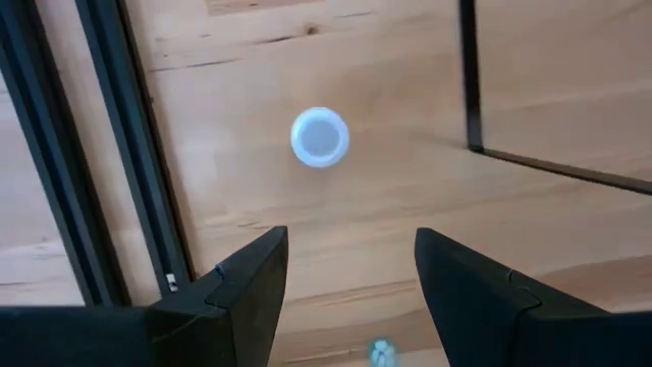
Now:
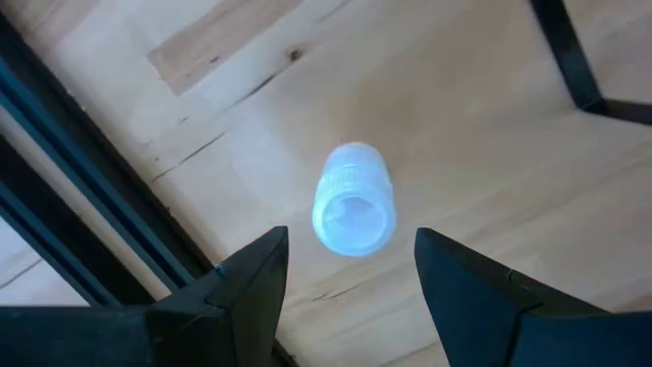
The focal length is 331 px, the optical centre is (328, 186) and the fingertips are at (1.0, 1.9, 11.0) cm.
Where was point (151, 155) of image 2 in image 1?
[161, 50]
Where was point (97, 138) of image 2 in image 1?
[124, 16]
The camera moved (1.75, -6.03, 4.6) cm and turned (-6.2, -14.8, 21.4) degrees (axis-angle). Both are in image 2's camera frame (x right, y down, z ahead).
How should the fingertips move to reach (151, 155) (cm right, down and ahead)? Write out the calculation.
Same point in image 1: (161, 50)
Lens distortion: small
Corrected for the turn = (161, 50) rotated by (6.2, 14.8, -21.4) degrees = (212, 76)
Parallax in y = 76 - 155 = -79 px
Pixels from centre = 76 - 186 = -110 px
Depth = (focal length × move down - pixels from centre × move ahead) / parallax = (331 × (-6.03) - (-110) × 4.6) / (-79) = (-1995.93 - (-506)) / (-79) = -1489.93 / (-79) = 18.9 cm
Right of the camera = (x - centre x) × depth / focal length = (151 - 328) × 18.9 / 331 = -10.1 cm
Down from the camera = (y - centre y) × depth / focal length = (155 - 186) × 18.9 / 331 = -1.8 cm
Offset = (right, down, depth) - fingertips = (-10.1, -1.8, 18.9) - (1.0, 1.9, 11.0) = (-11.1, -3.7, 7.9) cm
Between the fingers? no
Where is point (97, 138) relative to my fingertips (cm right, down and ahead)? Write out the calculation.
Same point in image 1: (124, 16)
Lens distortion: small
Corrected for the turn = (124, 16) rotated by (6.2, 14.8, -21.4) degrees = (172, 61)
Parallax in y = 61 - 138 = -77 px
Pixels from centre = 61 - 186 = -125 px
Depth = (focal length × move down - pixels from centre × move ahead) / parallax = (331 × (-6.03) - (-125) × 4.6) / (-77) = (-1995.93 - (-575)) / (-77) = -1420.93 / (-77) = 18.5 cm
Right of the camera ≈ -13.1 cm
Down from the camera ≈ -2.7 cm
Offset = (right, down, depth) - fingertips = (-13.1, -2.7, 18.5) - (1.0, 1.9, 11.0) = (-14.1, -4.6, 7.5) cm
Between the fingers? no
